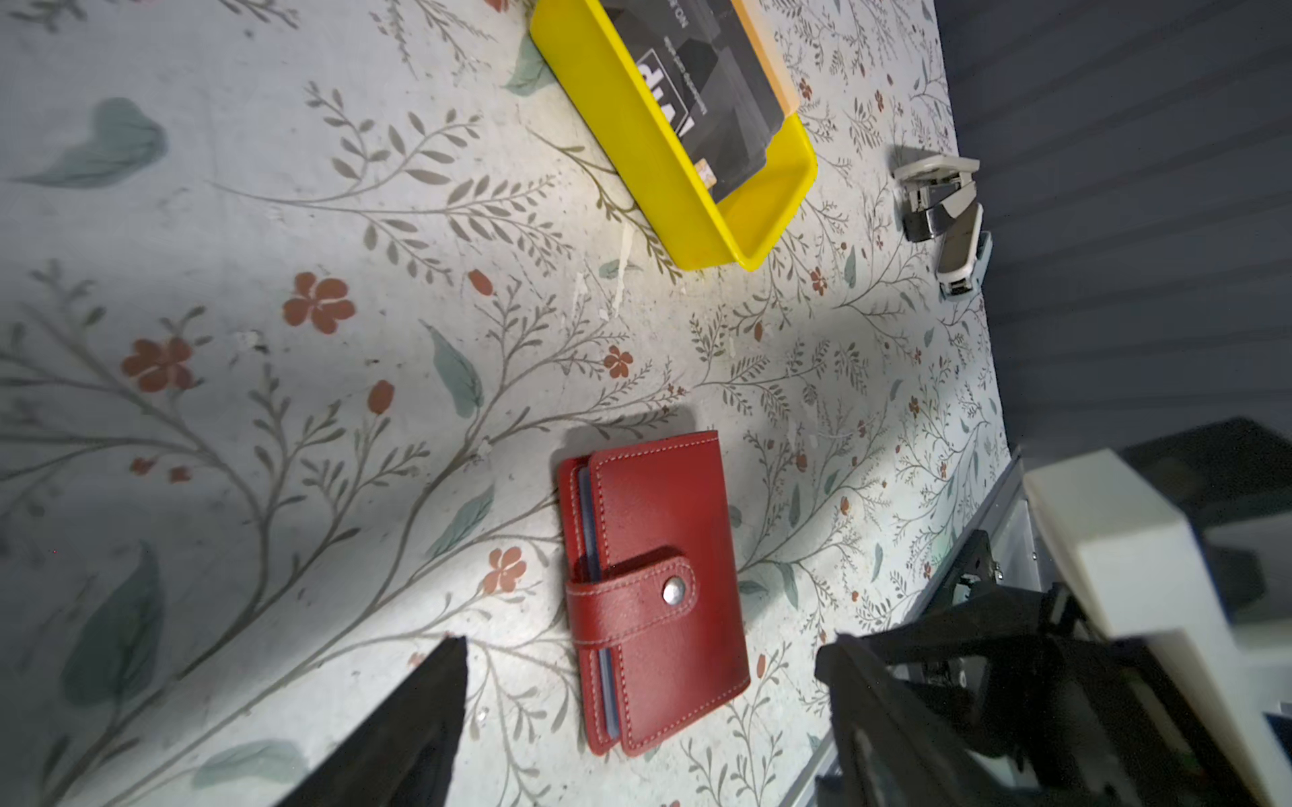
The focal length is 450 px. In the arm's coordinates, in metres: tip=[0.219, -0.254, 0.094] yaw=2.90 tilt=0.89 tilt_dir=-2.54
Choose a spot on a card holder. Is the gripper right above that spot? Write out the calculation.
Card holder: pixel (655, 587)
Where the gripper would land: (500, 591)
Error right in the picture ≈ 0.048 m
Error up in the picture ≈ -0.002 m
Picture right, in the arm's axes = (cos(yaw), sin(yaw)) = (cos(2.90), sin(2.90)) = (-0.971, 0.239)
Picture up, in the arm's axes = (-sin(yaw), cos(yaw)) = (-0.239, -0.971)
Move = error right × picture right + error up × picture up = 0.048 × (-0.971, 0.239) + (-0.002) × (-0.239, -0.971) = (-0.046, 0.013) m
New position = tip + move = (0.219, -0.254) + (-0.046, 0.013) = (0.173, -0.241) m
Distance to move = √((-0.046)² + 0.013²) = 0.048 m
Lined up (within 0.02 m)? 0.048 ≥ 0.02, so no
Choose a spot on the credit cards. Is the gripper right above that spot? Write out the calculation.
Credit cards: pixel (706, 77)
Where the gripper would land: (500, 591)
Error right in the picture ≈ 0.054 m
Error up in the picture ≈ 0.180 m
Picture right, in the arm's axes = (cos(yaw), sin(yaw)) = (cos(2.90), sin(2.90)) = (-0.971, 0.239)
Picture up, in the arm's axes = (-sin(yaw), cos(yaw)) = (-0.239, -0.971)
Move = error right × picture right + error up × picture up = 0.054 × (-0.971, 0.239) + 0.180 × (-0.239, -0.971) = (-0.095, -0.162) m
New position = tip + move = (0.219, -0.254) + (-0.095, -0.162) = (0.124, -0.416) m
Distance to move = √((-0.095)² + (-0.162)²) = 0.188 m
Lined up (within 0.02 m)? 0.188 ≥ 0.02, so no
